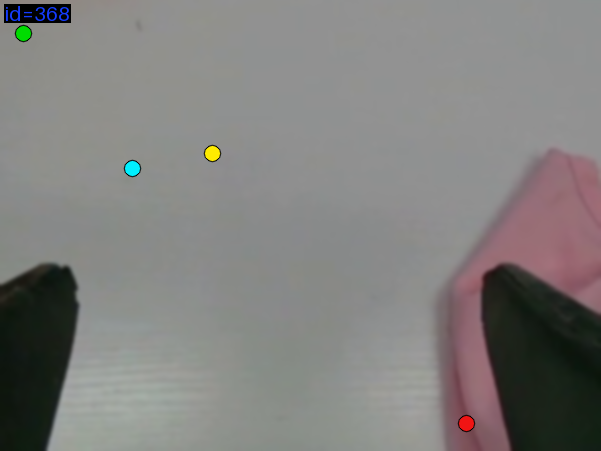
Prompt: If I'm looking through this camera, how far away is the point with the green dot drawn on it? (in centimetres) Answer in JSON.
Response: {"estimate_cm": 40.8}

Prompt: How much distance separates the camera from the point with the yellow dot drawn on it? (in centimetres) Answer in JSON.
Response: {"estimate_cm": 40.3}

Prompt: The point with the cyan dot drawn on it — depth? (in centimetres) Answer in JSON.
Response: {"estimate_cm": 39.4}

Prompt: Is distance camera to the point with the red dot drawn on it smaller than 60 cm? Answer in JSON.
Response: {"estimate": true}

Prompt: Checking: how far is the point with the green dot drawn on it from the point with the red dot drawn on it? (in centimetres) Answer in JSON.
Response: {"estimate_cm": 31.6}

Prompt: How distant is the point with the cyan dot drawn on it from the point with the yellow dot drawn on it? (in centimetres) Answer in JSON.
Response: {"estimate_cm": 4.3}

